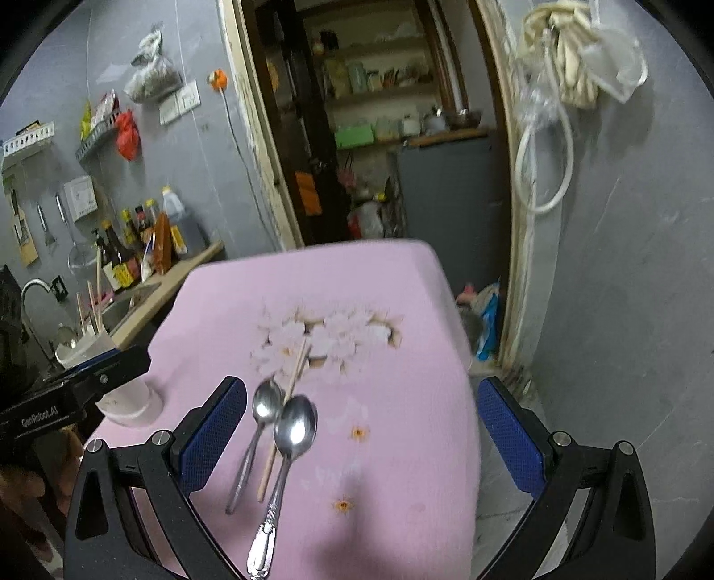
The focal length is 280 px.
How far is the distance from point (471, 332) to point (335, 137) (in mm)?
1452

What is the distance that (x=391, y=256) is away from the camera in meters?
0.444

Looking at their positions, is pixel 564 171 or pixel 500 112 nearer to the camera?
pixel 564 171

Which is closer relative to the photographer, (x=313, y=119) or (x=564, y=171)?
(x=564, y=171)

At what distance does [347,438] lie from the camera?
0.676ft

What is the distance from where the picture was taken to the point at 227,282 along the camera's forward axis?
47.5 centimetres

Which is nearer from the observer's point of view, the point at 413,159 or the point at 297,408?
the point at 297,408

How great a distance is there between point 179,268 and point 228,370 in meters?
0.575

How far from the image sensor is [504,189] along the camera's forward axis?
28.45 inches

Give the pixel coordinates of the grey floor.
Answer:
(507, 499)

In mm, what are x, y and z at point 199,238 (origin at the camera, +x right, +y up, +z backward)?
(-507, 199, -752)

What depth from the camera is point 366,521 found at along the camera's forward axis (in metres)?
0.143

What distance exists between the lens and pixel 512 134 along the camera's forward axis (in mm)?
558

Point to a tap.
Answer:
(35,282)

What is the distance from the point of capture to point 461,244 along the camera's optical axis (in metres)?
1.123

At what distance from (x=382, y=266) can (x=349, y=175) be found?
61.18 inches

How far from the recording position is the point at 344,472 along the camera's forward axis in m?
0.180

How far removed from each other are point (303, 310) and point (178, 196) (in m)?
0.725

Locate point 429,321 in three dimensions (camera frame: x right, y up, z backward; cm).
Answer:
(8.1, -2.3, -30.6)
